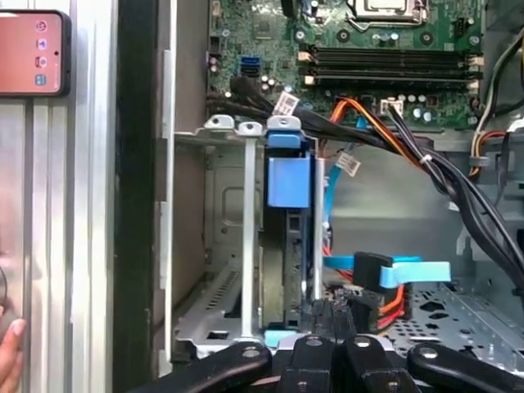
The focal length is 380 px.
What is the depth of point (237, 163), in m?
0.355
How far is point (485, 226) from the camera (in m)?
0.241
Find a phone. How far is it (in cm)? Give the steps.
Position in the image: (34, 53)
Edge pixels: (35, 10), (35, 95)
Size in pixels = 95 - 10 = 85 px
Real size ≈ 7.8 cm
Depth = focal length * real size / size in pixels = 380 * 7.8 / 85 = 34.9 cm
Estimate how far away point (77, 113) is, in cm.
35.7
